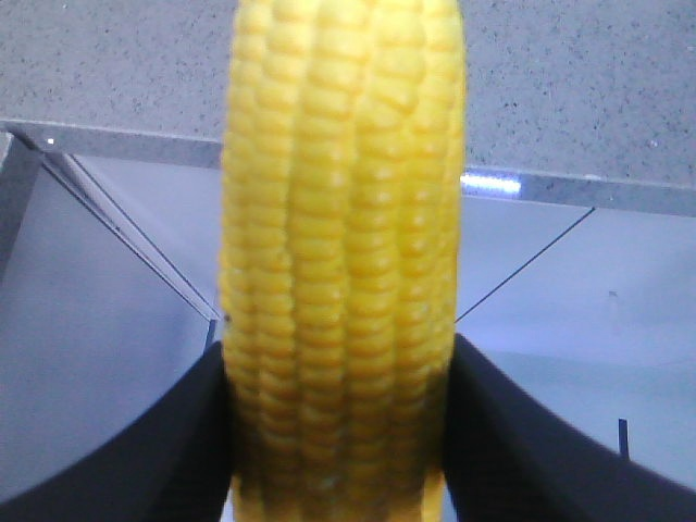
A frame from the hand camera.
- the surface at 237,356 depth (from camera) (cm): 9.2
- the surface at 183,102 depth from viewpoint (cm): 35.4
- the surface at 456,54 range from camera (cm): 8.8
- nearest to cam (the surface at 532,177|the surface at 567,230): surface at 532,177
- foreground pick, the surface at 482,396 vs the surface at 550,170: surface at 482,396
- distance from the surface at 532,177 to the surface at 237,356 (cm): 29.8
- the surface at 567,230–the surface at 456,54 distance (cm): 39.7
